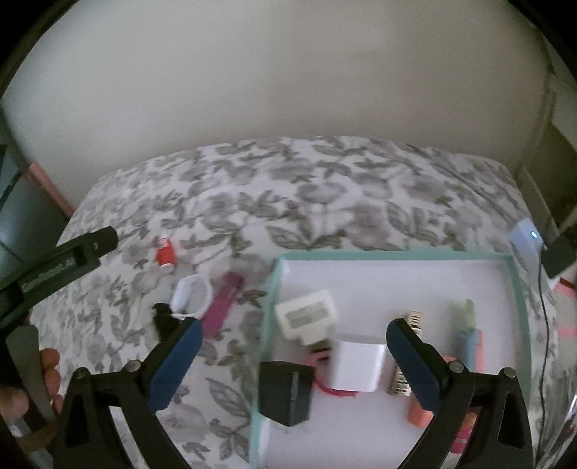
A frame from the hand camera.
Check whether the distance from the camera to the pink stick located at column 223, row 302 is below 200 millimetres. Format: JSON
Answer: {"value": false}
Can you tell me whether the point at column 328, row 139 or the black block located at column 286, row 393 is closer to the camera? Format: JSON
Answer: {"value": "black block located at column 286, row 393"}
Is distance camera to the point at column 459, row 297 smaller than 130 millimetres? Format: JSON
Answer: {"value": false}
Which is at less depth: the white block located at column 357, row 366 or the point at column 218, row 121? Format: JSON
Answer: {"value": "white block located at column 357, row 366"}
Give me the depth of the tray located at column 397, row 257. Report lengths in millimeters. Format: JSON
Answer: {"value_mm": 213}
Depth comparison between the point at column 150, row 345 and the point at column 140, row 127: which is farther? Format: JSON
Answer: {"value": "point at column 140, row 127"}
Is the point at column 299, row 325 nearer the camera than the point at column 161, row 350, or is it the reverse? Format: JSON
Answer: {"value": "point at column 161, row 350"}
